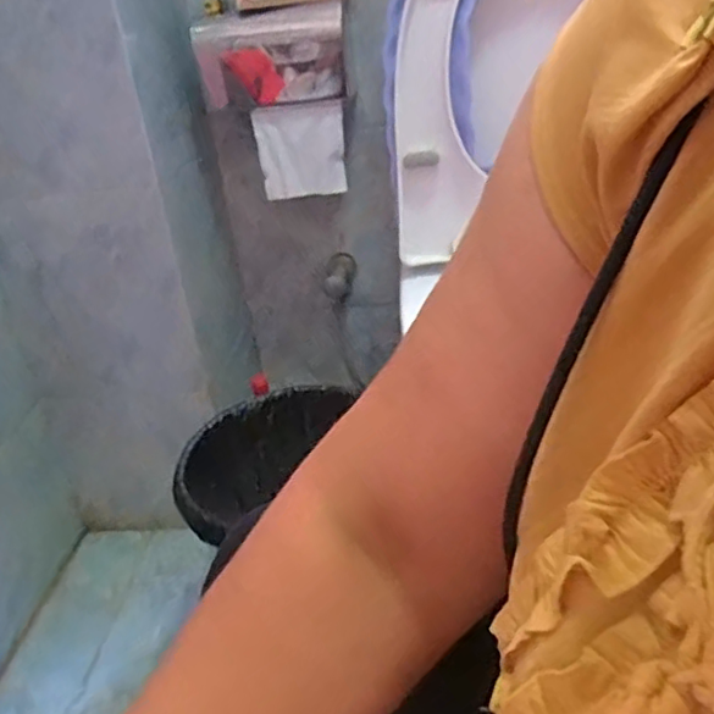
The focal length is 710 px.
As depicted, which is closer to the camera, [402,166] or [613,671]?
[613,671]

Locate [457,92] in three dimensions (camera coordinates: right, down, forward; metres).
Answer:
(0.120, -0.319, 0.834)

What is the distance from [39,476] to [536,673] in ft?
3.068

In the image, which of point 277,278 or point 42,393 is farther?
point 277,278

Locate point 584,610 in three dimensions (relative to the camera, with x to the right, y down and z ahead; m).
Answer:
(0.065, 0.072, 0.208)

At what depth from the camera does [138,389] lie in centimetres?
105.7

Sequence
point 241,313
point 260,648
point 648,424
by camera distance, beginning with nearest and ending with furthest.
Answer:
point 648,424 < point 260,648 < point 241,313

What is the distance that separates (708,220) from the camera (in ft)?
0.603

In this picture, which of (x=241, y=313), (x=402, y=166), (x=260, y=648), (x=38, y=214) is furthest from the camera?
(x=241, y=313)

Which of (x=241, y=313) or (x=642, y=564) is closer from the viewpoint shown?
(x=642, y=564)

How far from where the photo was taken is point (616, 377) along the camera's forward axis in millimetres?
211

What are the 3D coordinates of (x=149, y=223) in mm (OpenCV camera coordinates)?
(-274, -176, 934)

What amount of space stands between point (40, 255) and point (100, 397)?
8.41 inches

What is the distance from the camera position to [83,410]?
3.339ft

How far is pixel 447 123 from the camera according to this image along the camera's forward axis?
2.773 ft

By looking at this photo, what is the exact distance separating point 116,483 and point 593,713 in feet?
3.214

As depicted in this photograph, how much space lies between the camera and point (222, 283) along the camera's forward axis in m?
1.127

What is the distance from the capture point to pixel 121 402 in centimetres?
104.8

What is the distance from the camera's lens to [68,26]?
820 millimetres

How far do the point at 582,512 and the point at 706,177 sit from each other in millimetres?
97

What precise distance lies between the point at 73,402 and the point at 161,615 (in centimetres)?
32.0

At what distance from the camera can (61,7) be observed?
2.642ft

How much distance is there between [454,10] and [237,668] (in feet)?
2.442
